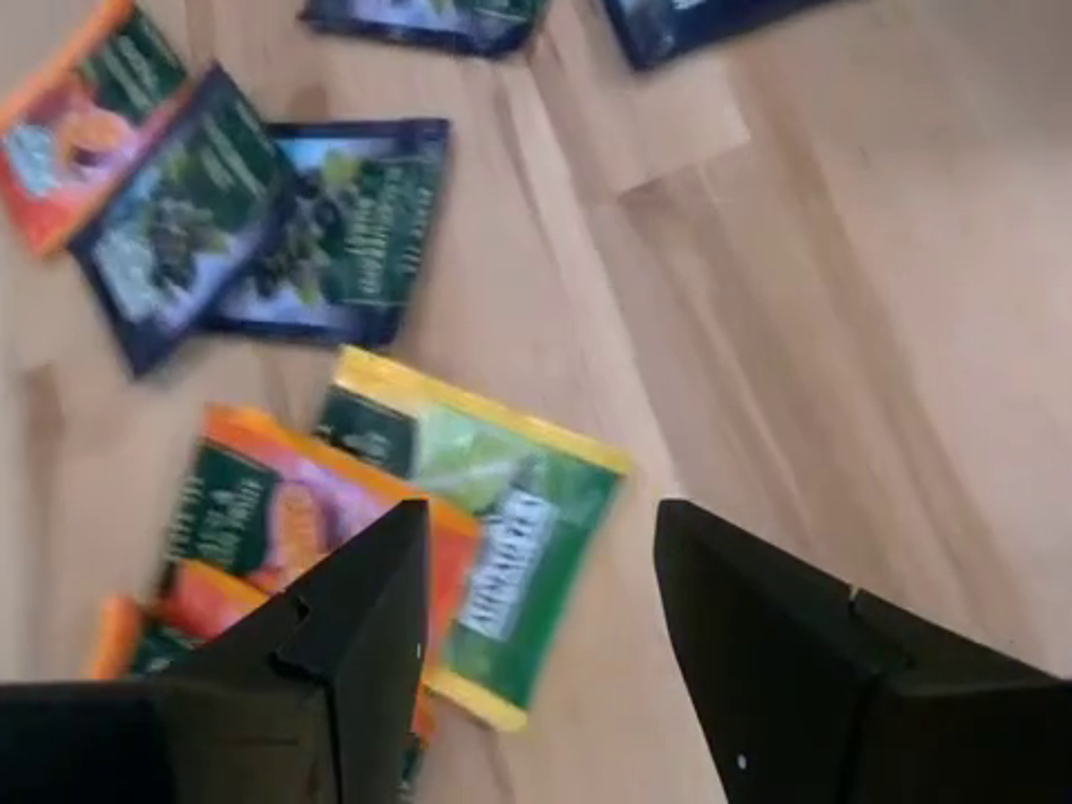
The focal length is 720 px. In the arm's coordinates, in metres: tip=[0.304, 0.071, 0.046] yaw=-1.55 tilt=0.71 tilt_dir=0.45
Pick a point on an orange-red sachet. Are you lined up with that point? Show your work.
Orange-red sachet: pixel (278, 525)
Spot straight below the gripper: (619, 550)
Error right in the image: about -0.078 m
Error up in the image: about 0.007 m
Image right, in the arm's axes = (cos(yaw), sin(yaw)) = (cos(-1.55), sin(-1.55)) = (0.021, -1.000)
Image up, in the arm's axes = (-sin(yaw), cos(yaw)) = (1.000, 0.021)
Move = error right * image right + error up * image up = -0.078 * (0.021, -1.000) + 0.007 * (1.000, 0.021) = (0.005, 0.078) m
Goal = tip + move = (0.304, 0.071) + (0.005, 0.078) = (0.309, 0.149) m
Length of the move = sqrt(0.005^2 + 0.078^2) = 0.078 m
Lined up (within 0.02 m)? 0.078 >= 0.02, so no
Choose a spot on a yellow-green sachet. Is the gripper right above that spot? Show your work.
Yellow-green sachet: pixel (496, 519)
Spot straight below the gripper: (619, 550)
Error right in the image: about -0.026 m
Error up in the image: about 0.008 m
Image right, in the arm's axes = (cos(yaw), sin(yaw)) = (cos(-1.55), sin(-1.55)) = (0.021, -1.000)
Image up, in the arm's axes = (-sin(yaw), cos(yaw)) = (1.000, 0.021)
Move = error right * image right + error up * image up = -0.026 * (0.021, -1.000) + 0.008 * (1.000, 0.021) = (0.007, 0.026) m
Goal = tip + move = (0.304, 0.071) + (0.007, 0.026) = (0.311, 0.097) m
Length of the move = sqrt(0.007^2 + 0.026^2) = 0.027 m
Lined up (within 0.02 m)? 0.027 >= 0.02, so no
